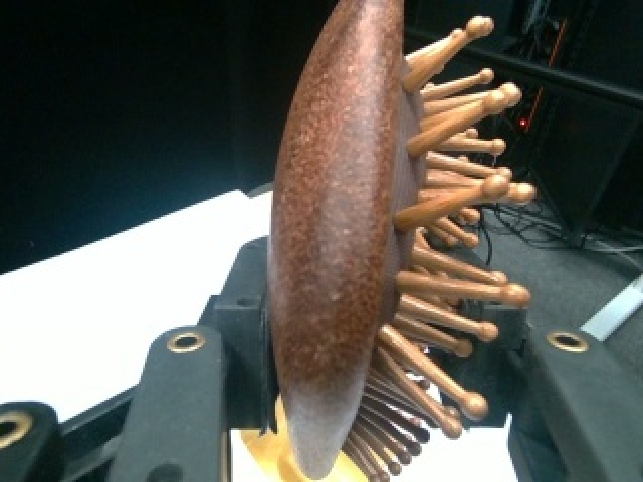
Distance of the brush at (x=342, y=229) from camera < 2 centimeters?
Nope
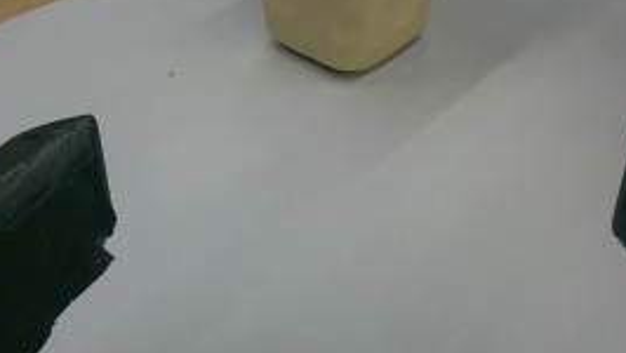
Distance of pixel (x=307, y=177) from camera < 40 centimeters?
Yep
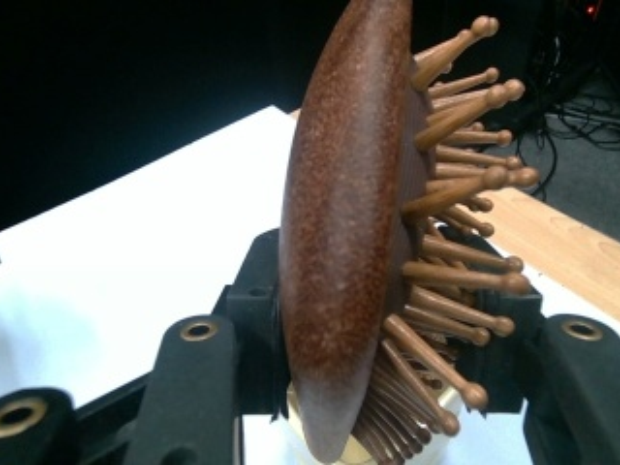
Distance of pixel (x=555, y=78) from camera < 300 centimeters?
Yep
